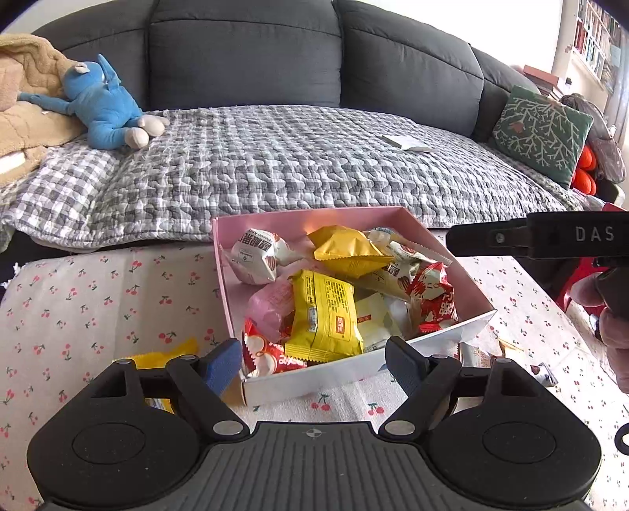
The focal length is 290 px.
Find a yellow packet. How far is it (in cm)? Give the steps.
Position in the image: (344, 249)
Endpoints: (334, 271), (361, 232)
Size in pixels = sqrt((361 - 334)**2 + (271 - 232)**2) = 47 px
Actual size ~ 4.6 cm
Depth = focal length * actual size / size in pixels = 290 * 4.6 / 47 = 28.4 cm
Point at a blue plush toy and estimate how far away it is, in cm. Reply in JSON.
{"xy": [103, 105], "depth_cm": 41.5}
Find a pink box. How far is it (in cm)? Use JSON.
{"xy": [346, 373], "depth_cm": 21.4}
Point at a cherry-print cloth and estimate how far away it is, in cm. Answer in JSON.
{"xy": [70, 315], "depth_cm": 22.9}
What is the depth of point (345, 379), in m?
0.223
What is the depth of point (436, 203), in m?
0.431
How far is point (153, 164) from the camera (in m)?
0.375
